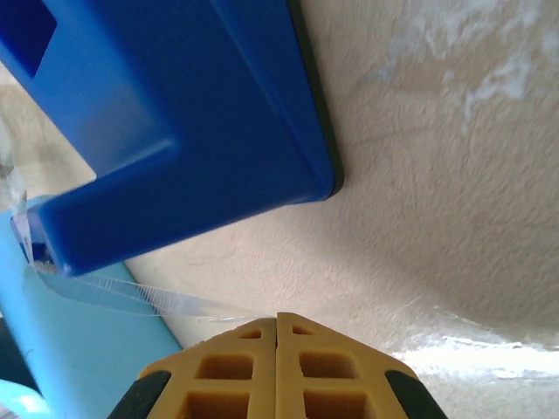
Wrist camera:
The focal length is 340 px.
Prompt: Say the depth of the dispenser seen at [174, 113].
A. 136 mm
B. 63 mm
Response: B. 63 mm

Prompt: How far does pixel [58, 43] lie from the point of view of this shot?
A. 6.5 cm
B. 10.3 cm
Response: A. 6.5 cm

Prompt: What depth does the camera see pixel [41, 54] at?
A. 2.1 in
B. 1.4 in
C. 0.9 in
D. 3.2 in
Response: D. 3.2 in

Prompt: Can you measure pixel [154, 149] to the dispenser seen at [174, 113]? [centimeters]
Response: 0.9 cm.

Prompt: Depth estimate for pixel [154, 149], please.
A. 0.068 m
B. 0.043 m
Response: A. 0.068 m

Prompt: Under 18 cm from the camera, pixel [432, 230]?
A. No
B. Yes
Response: B. Yes

